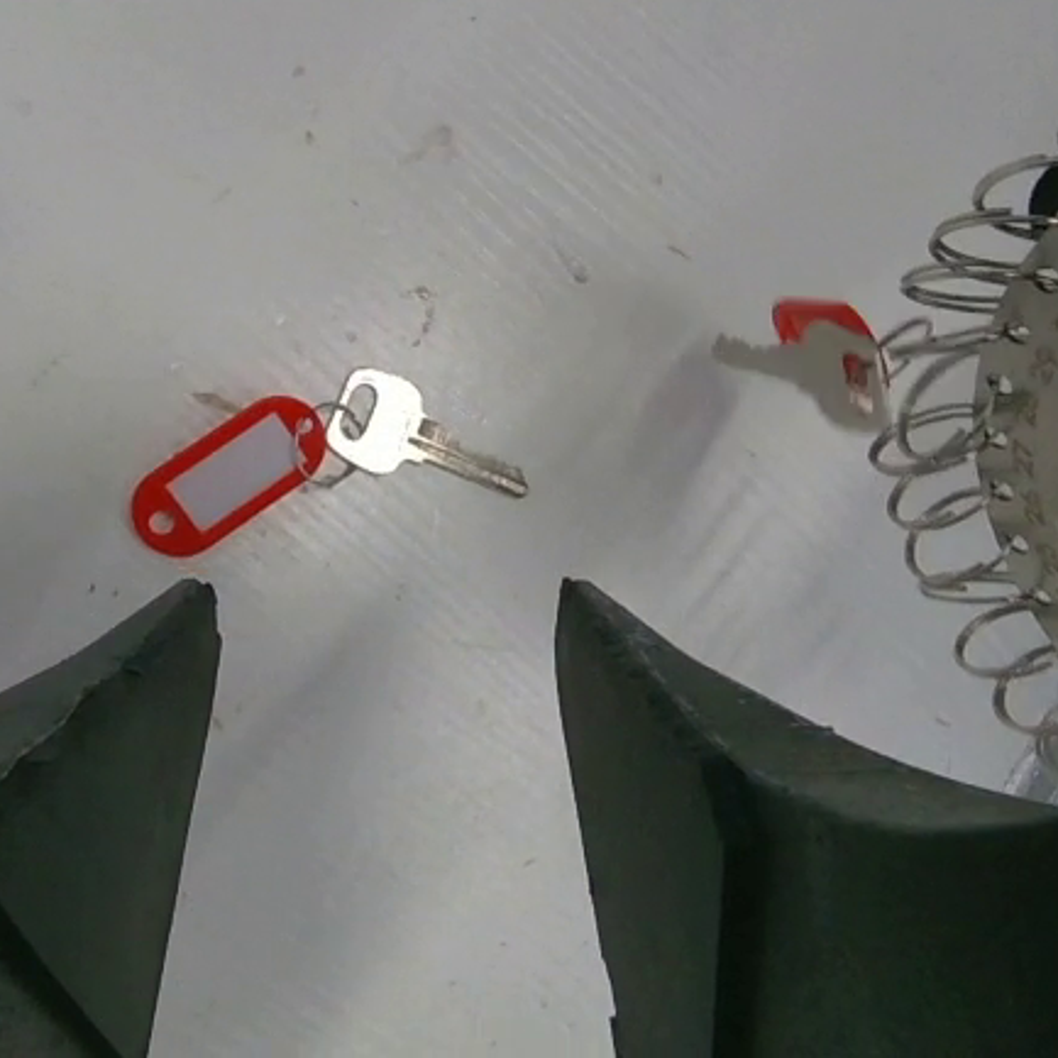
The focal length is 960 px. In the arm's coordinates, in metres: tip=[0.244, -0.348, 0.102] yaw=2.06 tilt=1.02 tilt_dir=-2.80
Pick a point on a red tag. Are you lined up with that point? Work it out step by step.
Red tag: at (792, 313)
Going straight down, the gripper lands at: (313, 597)
Offset right in the image: about 0.130 m
Offset up in the image: about 0.078 m
Image right, in the arm's axes = (cos(yaw), sin(yaw)) = (cos(2.06), sin(2.06)) = (-0.470, 0.883)
Image up, in the arm's axes = (-sin(yaw), cos(yaw)) = (-0.883, -0.470)
Move = offset right * image right + offset up * image up = 0.130 * (-0.470, 0.883) + 0.078 * (-0.883, -0.470) = (-0.130, 0.078) m
New position = tip + move = (0.244, -0.348) + (-0.130, 0.078) = (0.114, -0.270) m
Length of the move = sqrt((-0.130)^2 + 0.078^2) = 0.152 m
Lined up (within 0.02 m)? 0.152 >= 0.02, so no
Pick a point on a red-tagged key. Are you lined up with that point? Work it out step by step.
Red-tagged key: at (267, 448)
Going straight down, the gripper lands at: (313, 597)
Offset right in the image: about -0.012 m
Offset up in the image: about 0.036 m
Image right, in the arm's axes = (cos(yaw), sin(yaw)) = (cos(2.06), sin(2.06)) = (-0.470, 0.883)
Image up, in the arm's axes = (-sin(yaw), cos(yaw)) = (-0.883, -0.470)
Move = offset right * image right + offset up * image up = -0.012 * (-0.470, 0.883) + 0.036 * (-0.883, -0.470) = (-0.026, -0.028) m
New position = tip + move = (0.244, -0.348) + (-0.026, -0.028) = (0.218, -0.376) m
Length of the move = sqrt((-0.026)^2 + (-0.028)^2) = 0.038 m
Lined up (within 0.02 m)? 0.038 >= 0.02, so no
